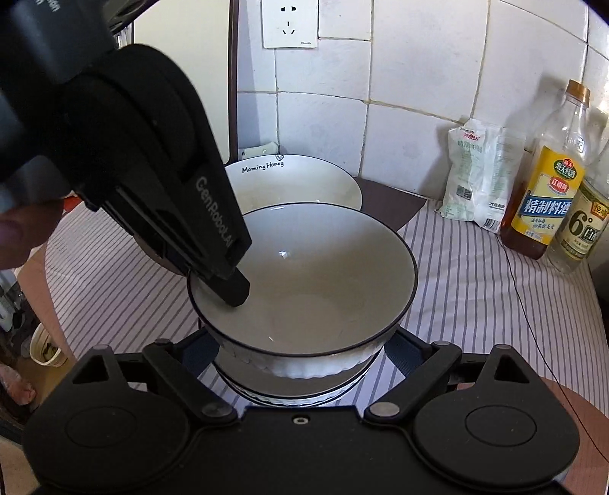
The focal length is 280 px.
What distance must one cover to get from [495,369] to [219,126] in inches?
18.30

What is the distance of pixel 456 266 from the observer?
29.2 centimetres

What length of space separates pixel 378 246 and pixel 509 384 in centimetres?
10.1

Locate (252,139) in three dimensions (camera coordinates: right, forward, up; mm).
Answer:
(-85, 462, 218)

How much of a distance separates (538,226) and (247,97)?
0.48 meters

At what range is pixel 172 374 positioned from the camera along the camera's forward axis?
0.07 meters

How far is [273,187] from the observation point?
0.37 m

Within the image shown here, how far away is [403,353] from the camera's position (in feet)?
0.34

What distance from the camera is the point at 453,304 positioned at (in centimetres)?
25.8

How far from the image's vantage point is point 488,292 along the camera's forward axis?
26.6cm

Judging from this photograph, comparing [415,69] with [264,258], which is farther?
[415,69]

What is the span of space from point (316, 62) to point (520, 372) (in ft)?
1.36

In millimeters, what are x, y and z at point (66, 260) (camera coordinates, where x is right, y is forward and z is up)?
(-362, 330, 6)

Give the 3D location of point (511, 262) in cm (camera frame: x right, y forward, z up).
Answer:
(27.1, 29.3, 0.2)

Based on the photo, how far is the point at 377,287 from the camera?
0.460 feet

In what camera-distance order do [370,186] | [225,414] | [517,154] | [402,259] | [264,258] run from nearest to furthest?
[225,414], [402,259], [264,258], [517,154], [370,186]

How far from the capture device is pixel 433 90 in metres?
0.29

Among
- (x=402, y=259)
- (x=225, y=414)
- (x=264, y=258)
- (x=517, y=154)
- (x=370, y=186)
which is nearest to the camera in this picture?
(x=225, y=414)

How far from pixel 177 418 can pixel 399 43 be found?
1.328 ft

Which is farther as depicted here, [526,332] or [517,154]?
[517,154]

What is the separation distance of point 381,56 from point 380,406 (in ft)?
1.27

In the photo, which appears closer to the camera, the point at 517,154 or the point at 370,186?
the point at 517,154

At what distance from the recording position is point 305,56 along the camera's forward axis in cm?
32.6
